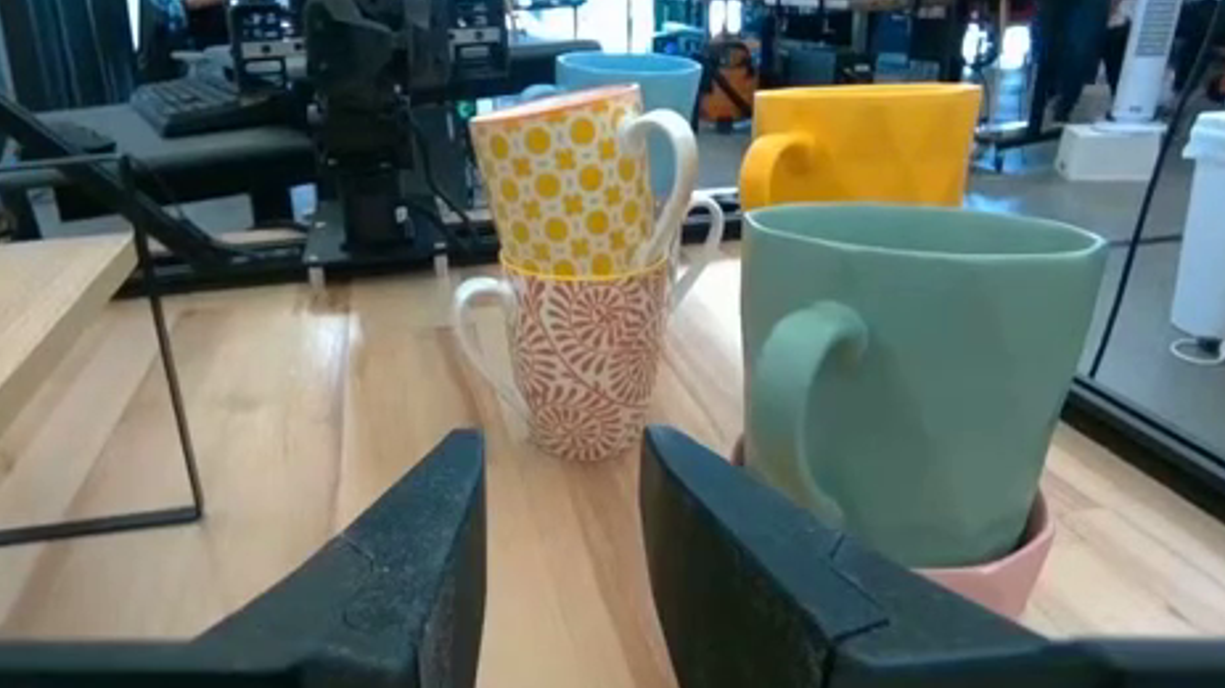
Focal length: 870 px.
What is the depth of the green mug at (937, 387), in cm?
22.6
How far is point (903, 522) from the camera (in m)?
0.23
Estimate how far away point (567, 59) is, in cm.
55.9
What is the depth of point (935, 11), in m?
4.43
